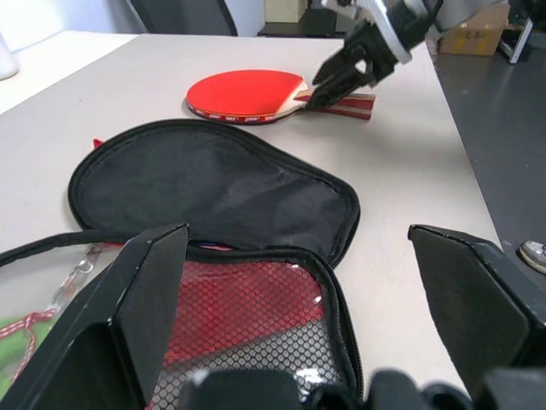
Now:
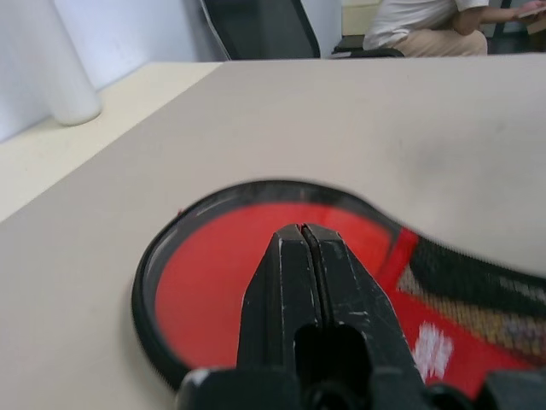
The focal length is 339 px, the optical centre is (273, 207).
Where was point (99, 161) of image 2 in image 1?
[21, 111]
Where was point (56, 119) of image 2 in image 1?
out of view
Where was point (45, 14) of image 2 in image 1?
out of view
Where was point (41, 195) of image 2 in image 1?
out of view
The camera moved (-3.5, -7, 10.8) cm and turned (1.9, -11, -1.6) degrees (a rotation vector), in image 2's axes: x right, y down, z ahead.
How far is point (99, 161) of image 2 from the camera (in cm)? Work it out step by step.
Same point in image 1: (21, 111)
Lens distortion: small
With the camera's turn undone = (21, 111) rotated by (-1.9, 11, 1.6) degrees = (114, 127)
Disparity in y = 127 − 161 = -34 px
Pixels from centre = 127 − 207 = -80 px
Depth = (focal length × move down − pixels from centre × move ahead) / disparity = (339 × (-7) − (-80) × 10.8) / (-34) = (-2373 − (-864)) / (-34) = -1509 / (-34) = 44.4 cm
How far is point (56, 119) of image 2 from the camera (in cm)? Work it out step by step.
Same point in image 1: out of view, so can't triangulate
Depth by eye ≈ 58.3 cm
